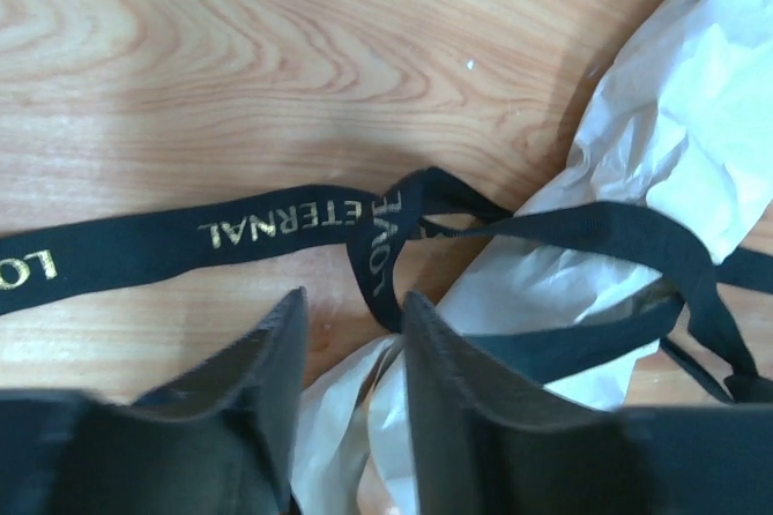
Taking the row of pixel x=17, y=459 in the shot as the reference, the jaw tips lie above it.
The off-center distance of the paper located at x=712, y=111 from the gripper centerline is 142 mm right.
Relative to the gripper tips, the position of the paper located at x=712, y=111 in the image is higher.
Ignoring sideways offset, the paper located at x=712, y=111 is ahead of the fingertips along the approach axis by 85 mm.
